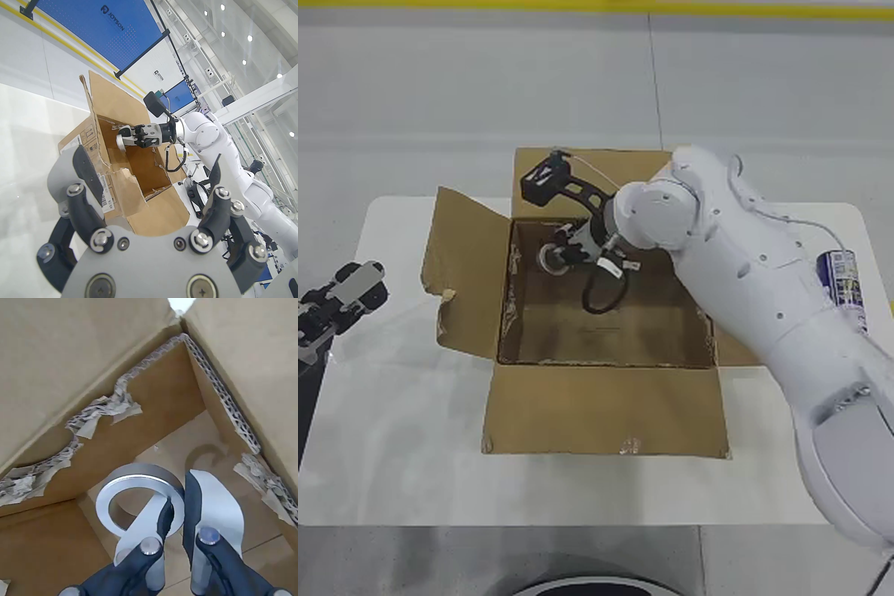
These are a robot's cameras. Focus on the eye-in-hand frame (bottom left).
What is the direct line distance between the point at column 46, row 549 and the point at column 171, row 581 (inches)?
6.2 in
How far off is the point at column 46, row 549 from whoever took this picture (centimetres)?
23.8 cm
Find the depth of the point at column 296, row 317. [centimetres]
9.2 cm
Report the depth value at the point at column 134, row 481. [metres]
0.123 m
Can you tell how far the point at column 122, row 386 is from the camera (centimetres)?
13.7 cm
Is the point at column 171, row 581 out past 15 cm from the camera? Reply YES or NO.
YES
